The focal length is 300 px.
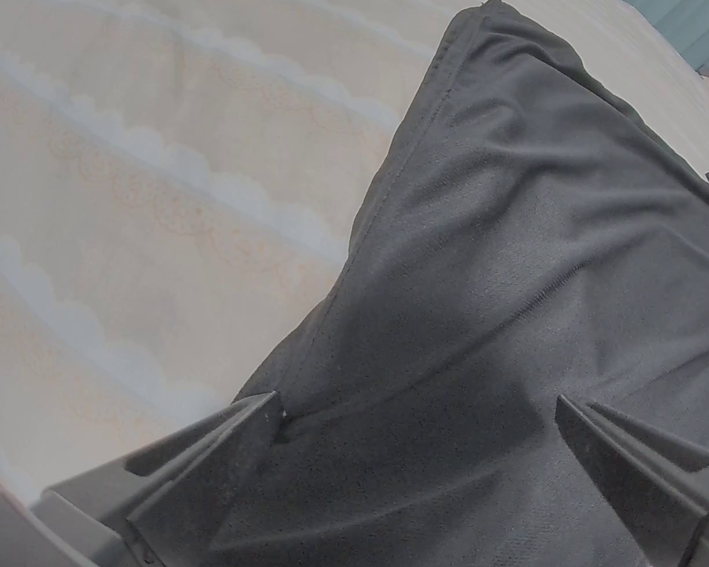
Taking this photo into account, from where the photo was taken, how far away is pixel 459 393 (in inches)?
4.10

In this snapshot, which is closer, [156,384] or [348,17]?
[156,384]

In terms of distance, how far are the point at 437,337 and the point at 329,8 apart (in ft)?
0.722

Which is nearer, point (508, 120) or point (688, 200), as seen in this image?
point (508, 120)

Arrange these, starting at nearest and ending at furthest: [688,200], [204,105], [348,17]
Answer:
[204,105] < [348,17] < [688,200]

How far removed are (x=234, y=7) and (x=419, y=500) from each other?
282mm

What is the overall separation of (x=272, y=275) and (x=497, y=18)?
268 mm

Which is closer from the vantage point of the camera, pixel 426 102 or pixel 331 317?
pixel 331 317

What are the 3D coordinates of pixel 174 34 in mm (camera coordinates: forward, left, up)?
(135, 117, 143)

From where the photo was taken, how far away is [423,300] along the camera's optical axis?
0.111m

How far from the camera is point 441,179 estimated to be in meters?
0.127

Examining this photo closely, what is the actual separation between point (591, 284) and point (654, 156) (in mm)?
209

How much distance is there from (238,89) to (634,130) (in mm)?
326

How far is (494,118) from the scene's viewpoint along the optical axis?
0.472 feet

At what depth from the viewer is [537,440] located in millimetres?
103

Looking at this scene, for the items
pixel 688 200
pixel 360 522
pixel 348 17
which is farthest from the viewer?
pixel 688 200

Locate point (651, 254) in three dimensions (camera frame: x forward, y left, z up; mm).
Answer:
(151, -213, 17)

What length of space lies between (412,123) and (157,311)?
0.466 ft

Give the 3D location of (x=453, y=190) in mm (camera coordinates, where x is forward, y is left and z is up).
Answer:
(125, -43, 42)

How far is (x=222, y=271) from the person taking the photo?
111mm

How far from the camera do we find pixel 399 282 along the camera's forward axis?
0.112 meters

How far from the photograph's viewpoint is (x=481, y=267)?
11.8cm

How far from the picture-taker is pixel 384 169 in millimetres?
131
